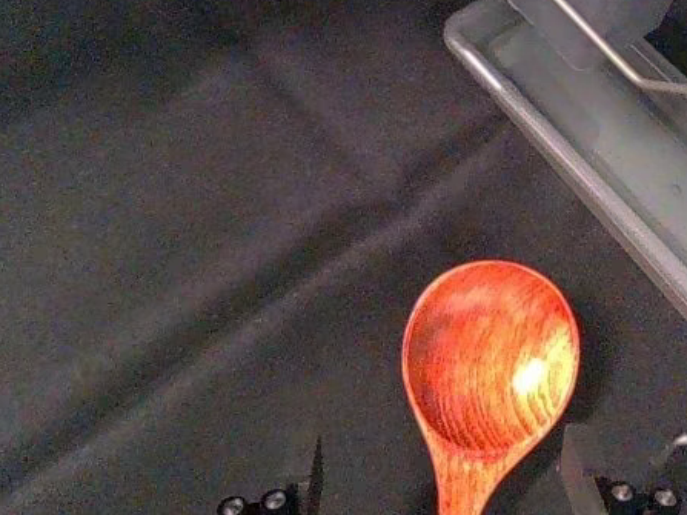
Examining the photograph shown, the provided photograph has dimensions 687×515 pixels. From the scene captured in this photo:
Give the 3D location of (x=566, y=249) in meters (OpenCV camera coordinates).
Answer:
(0.091, -0.003, 0.241)

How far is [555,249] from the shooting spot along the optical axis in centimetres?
24.2

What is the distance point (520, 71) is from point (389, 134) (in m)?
0.06

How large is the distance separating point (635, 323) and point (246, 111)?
0.629 ft

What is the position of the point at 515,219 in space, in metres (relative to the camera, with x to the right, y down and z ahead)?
(0.072, -0.016, 0.248)

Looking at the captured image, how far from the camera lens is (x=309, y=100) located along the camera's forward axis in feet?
0.91

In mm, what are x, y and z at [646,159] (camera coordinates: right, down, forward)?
(124, -40, 235)

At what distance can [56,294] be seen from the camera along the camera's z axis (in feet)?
0.88

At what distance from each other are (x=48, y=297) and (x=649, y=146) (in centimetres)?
26.0

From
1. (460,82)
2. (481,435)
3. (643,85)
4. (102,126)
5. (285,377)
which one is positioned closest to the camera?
(643,85)

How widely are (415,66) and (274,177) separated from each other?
0.08 metres

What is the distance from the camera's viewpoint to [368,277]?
0.827 ft

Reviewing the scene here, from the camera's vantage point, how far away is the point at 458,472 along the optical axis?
20.4 cm

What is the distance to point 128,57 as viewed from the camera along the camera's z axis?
0.30 meters

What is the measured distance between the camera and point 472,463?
0.669ft

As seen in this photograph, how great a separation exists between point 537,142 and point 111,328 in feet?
0.64

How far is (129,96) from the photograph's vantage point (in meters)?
0.29

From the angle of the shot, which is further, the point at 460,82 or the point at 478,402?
the point at 460,82

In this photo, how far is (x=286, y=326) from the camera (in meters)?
0.25

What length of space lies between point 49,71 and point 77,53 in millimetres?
16

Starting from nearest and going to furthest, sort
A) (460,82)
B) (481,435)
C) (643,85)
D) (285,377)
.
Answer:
(643,85) < (481,435) < (285,377) < (460,82)

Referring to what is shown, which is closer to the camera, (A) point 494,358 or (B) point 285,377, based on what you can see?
(A) point 494,358

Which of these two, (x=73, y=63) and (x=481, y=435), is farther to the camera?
(x=73, y=63)
